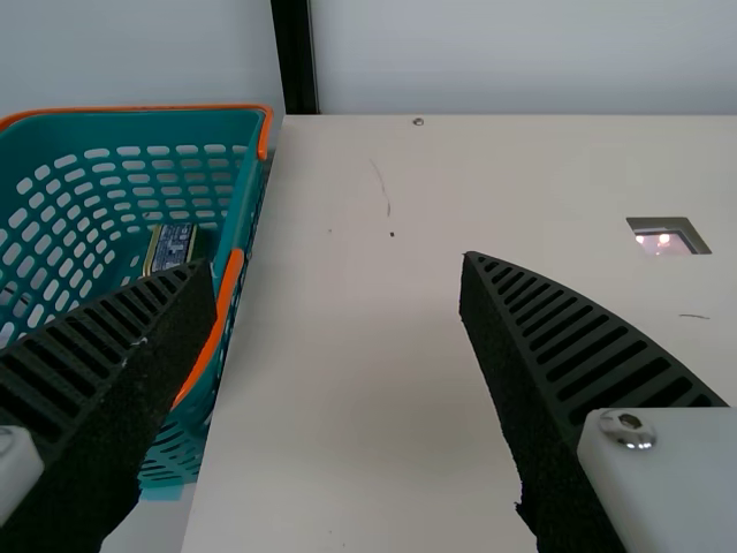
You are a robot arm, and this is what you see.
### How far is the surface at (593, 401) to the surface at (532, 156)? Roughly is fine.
Roughly 0.47 m in a straight line.

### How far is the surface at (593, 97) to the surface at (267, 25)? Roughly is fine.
Roughly 0.42 m in a straight line.

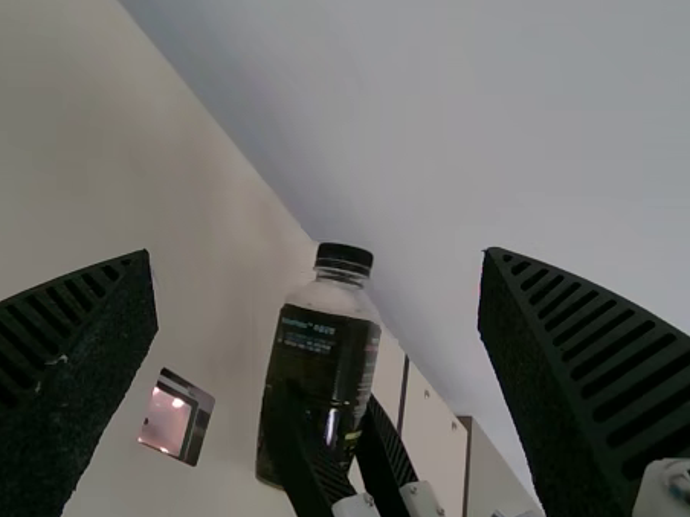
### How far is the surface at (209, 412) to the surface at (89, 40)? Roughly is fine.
Roughly 0.27 m in a straight line.

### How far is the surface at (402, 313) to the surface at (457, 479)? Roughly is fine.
Roughly 0.36 m in a straight line.

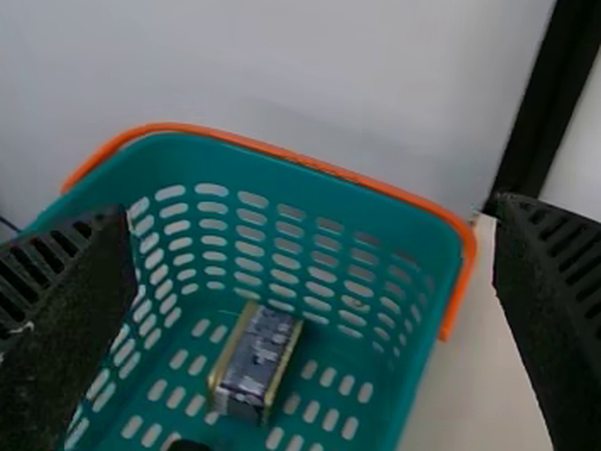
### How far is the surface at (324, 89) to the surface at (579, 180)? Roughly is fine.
Roughly 0.23 m in a straight line.

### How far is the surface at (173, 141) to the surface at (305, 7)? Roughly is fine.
Roughly 0.15 m in a straight line.

